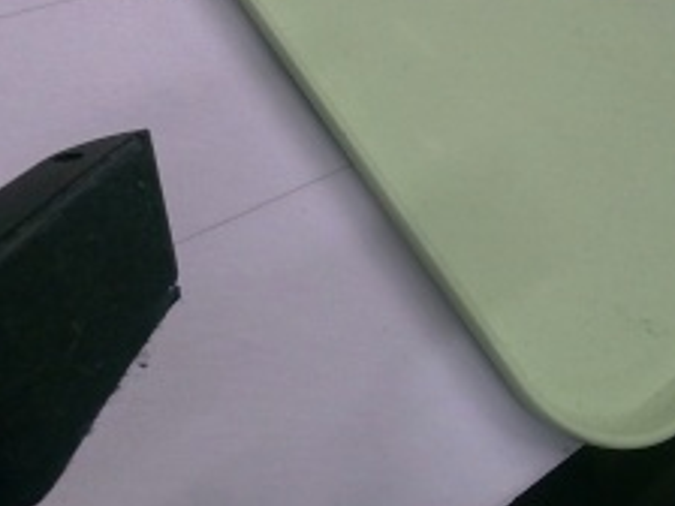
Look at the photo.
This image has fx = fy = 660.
(1) What's the camera depth reading for point (233, 371)?
[1] 8.1 centimetres
[2] 1.7 centimetres
[3] 3.7 centimetres
[4] 17.7 centimetres
Solution: [4] 17.7 centimetres
(2) Depth-wise, the tray seen at (619, 85) or point (375, 191): which comes first?
[1] point (375, 191)
[2] the tray seen at (619, 85)
Solution: [1] point (375, 191)
(3) Could you estimate how far point (242, 329) is from the camera?
[1] 11.7 centimetres
[2] 18.2 centimetres
Solution: [2] 18.2 centimetres
(4) Which object has the greater depth, point (396, 79) or point (345, 374)?
[1] point (345, 374)
[2] point (396, 79)
Solution: [2] point (396, 79)
(5) Find the depth of point (426, 43).
[1] 47.0 centimetres
[2] 22.6 centimetres
Solution: [2] 22.6 centimetres
(6) How far is point (345, 374) away from point (396, 79)?
[1] 10.0 centimetres
[2] 20.8 centimetres
Solution: [1] 10.0 centimetres
(7) Taking depth into account, what's the distance between the tray seen at (619, 85) and point (426, 43)?
[1] 7.4 centimetres
[2] 14.7 centimetres
[3] 29.0 centimetres
[4] 3.7 centimetres
Solution: [1] 7.4 centimetres
